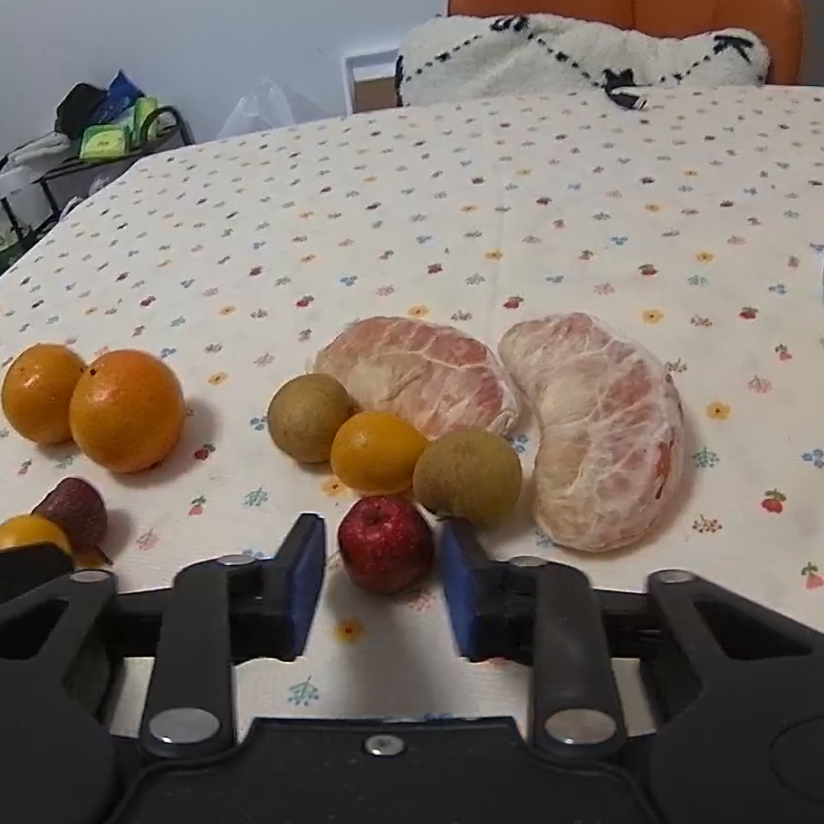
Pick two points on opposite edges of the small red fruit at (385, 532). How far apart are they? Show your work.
Real span ~ 2.5 cm
Endpoints: (384, 496), (387, 596)
Apparent span = sqrt((387 - 384)**2 + (596 - 496)**2) = 100 px
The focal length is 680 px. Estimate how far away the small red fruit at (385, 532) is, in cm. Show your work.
Depth = focal length * real span / apparent span = 680 * 2.5 / 100 = 17.0 cm
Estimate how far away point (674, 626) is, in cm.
7.4
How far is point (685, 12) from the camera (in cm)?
69.8
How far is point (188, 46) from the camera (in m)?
1.63
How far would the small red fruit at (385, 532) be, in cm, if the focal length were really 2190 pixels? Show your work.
Depth = focal length * real span / apparent span = 2190 * 2.5 / 100 = 54.8 cm
